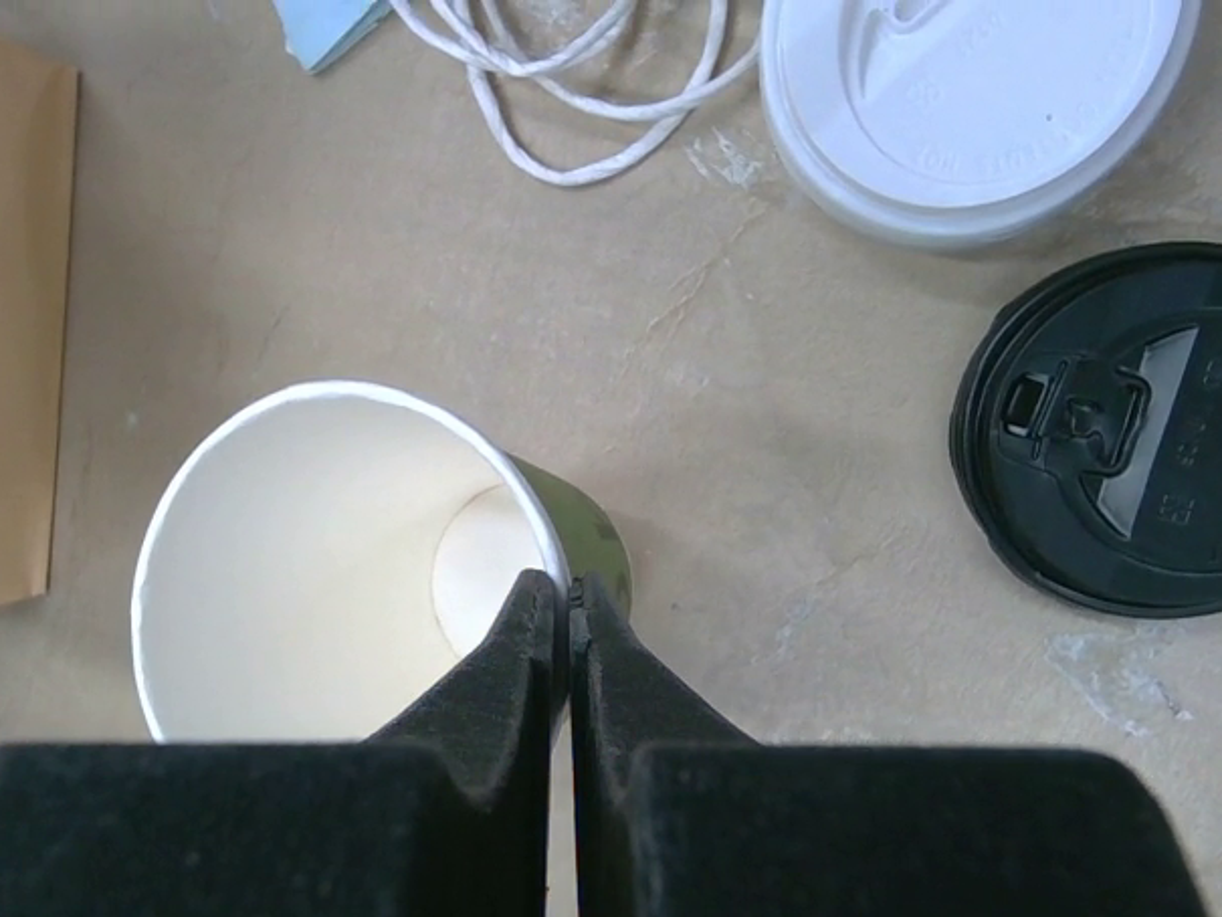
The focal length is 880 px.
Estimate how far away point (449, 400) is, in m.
0.288
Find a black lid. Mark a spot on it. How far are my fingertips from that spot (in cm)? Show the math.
Where the fingertips would meet: pixel (562, 588), depth: about 15.0 cm
Black lid: pixel (1176, 429), depth: about 20.2 cm
Ahead = object depth - fingertip depth = 20.2 - 15.0 = 5.2 cm
Right of the fingertips: about 14.3 cm
Down from the fingertips: about -3.1 cm
Straight-line distance = sqrt(ahead^2 + right^2 + down^2) = sqrt(5.2^2 + 14.3^2 + (-3.1)^2) = 15.5 cm
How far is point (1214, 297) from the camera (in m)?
0.196
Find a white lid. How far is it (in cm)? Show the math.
Position in the image: (956, 110)
Edges: (770, 123), (1150, 123)
Span in the image = 1150 - 770 = 380 px
Actual span: about 7.9 cm
Distance = focal length * actual span / span in the image = 880 * 7.9 / 380 = 18.3 cm
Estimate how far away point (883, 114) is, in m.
0.193
